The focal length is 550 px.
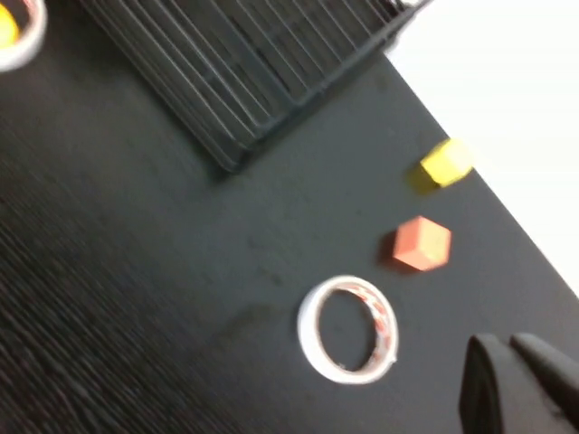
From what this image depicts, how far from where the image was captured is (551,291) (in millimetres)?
678

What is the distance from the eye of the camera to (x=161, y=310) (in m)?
0.445

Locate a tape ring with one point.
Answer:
[348, 330]

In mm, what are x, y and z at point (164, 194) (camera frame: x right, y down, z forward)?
(-106, -30, 473)

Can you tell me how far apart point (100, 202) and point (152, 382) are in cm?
14.8

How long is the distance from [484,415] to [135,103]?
17.31 inches

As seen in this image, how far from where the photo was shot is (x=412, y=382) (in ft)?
1.781

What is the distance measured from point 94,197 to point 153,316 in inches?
4.22

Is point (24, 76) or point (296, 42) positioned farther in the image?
point (296, 42)

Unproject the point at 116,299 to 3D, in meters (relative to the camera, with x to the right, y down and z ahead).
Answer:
(-0.134, 0.055, 0.431)

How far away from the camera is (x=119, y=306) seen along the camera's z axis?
0.431 m

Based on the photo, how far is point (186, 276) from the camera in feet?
1.519

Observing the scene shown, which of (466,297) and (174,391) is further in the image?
(466,297)

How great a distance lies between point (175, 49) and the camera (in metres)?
0.489

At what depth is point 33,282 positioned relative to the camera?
1.334 ft

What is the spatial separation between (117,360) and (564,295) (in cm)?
54.4

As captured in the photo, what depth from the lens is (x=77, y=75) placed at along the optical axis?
1.522 ft

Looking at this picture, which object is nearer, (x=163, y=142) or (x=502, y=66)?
(x=163, y=142)
